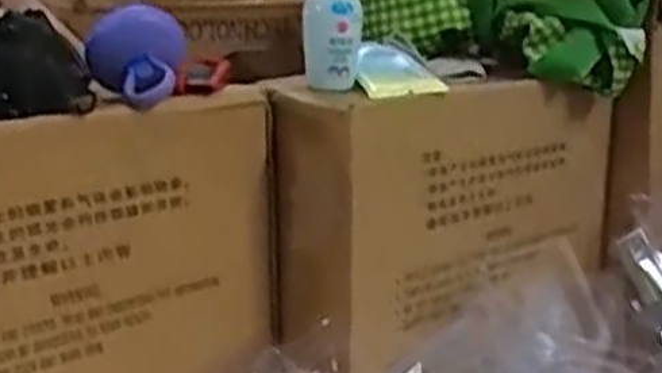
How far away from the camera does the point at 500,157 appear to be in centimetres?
71.2

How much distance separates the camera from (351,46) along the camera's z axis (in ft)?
2.187

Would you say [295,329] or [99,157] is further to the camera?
[295,329]

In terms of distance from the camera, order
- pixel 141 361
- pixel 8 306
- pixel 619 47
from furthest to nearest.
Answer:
pixel 619 47 → pixel 141 361 → pixel 8 306

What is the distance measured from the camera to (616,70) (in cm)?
72.6

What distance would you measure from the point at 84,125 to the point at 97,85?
39mm

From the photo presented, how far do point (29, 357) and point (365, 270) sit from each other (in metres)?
0.208

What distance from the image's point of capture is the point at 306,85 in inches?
27.06

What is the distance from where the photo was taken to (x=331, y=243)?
0.640 metres

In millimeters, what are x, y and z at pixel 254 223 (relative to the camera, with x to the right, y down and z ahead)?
(-50, 24, 656)

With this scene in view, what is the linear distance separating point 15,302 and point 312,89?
239 millimetres

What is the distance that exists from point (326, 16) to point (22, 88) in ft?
0.634

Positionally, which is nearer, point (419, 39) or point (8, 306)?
point (8, 306)

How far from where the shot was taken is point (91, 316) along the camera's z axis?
1.958ft

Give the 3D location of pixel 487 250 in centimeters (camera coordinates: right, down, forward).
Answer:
(11.2, 4.6, 71.7)

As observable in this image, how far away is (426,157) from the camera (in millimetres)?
663

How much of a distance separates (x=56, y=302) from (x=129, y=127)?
108mm

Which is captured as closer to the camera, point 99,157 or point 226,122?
point 99,157

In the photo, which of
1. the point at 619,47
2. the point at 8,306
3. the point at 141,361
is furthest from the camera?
the point at 619,47

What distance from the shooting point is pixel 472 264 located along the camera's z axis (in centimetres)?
70.9

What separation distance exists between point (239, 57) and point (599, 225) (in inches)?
13.64

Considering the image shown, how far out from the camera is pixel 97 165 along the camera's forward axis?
1.895 ft

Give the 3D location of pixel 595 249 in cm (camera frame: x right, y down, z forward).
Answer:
(21.8, 5.2, 82.0)
